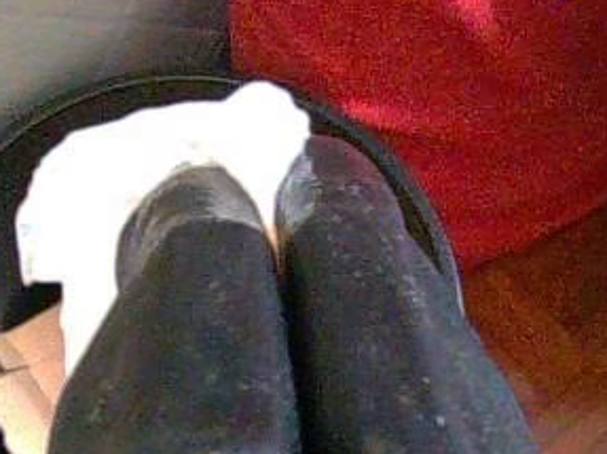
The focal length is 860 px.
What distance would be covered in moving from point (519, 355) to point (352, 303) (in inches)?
29.58

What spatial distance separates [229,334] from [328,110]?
44.3 cm

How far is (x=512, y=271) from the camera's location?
813 mm

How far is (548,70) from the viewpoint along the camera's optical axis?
53.6 cm

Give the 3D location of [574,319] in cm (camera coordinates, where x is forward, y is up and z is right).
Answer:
(79.7, -8.6, 24.6)

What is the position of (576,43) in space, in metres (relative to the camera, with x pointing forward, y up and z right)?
(0.533, 0.108, 0.161)

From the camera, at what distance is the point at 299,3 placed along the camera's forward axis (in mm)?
459

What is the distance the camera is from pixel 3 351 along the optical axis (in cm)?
50.3

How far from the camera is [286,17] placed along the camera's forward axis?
1.549 feet

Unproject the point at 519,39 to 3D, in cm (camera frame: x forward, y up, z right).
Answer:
(49.2, 10.3, 11.8)

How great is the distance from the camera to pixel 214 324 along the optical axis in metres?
0.058

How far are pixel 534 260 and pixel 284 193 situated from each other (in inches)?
29.97

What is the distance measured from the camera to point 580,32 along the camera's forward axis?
1.735 ft

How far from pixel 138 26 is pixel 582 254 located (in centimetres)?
49.1

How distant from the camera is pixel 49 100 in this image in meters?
0.496

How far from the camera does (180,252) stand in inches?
2.56

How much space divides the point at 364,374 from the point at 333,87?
0.450 metres
